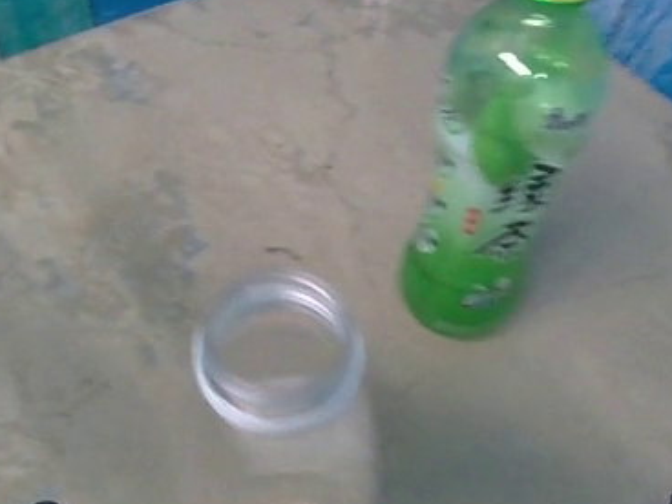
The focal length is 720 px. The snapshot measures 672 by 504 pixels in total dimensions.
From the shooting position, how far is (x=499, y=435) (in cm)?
36.7

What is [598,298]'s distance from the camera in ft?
1.405

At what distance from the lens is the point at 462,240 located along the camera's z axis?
0.341 m

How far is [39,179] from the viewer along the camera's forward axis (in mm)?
458

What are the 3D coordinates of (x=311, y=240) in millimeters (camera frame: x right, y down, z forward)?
(-15, -7, 442)

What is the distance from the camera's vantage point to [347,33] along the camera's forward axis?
577 millimetres

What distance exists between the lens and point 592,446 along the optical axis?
36.7 centimetres

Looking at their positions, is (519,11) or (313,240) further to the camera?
(313,240)

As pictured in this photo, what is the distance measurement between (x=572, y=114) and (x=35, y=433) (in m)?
0.290

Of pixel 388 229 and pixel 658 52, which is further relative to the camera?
pixel 658 52

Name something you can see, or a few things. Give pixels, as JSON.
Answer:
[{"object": "white-ringed clear bottle", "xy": [282, 453]}]

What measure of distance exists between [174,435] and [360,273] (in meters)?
0.144

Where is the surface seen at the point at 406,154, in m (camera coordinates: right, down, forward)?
(0.048, -0.066, 0.495)

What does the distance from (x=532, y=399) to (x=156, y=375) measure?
202 mm

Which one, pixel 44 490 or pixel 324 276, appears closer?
pixel 44 490

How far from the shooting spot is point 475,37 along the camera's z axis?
28.3 cm

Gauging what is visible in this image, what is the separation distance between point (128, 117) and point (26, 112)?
0.224ft

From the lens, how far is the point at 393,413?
37.2cm
